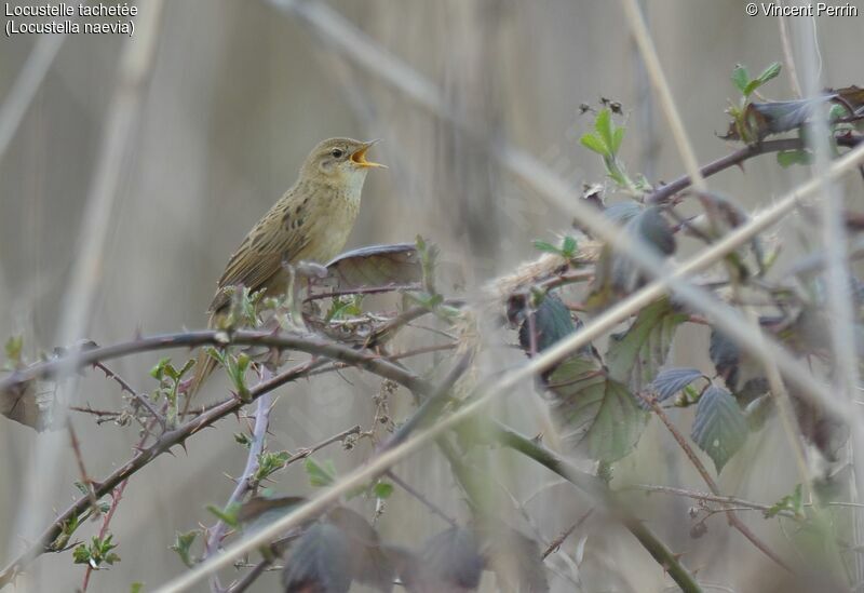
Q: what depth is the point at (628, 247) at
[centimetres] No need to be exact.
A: Approximately 59 cm
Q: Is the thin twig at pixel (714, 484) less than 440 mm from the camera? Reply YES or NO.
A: NO
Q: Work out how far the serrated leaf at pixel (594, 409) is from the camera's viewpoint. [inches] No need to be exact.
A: Approximately 24 in
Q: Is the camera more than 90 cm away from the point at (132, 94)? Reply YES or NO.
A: NO
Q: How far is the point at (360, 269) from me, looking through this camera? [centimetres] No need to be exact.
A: Approximately 69 cm
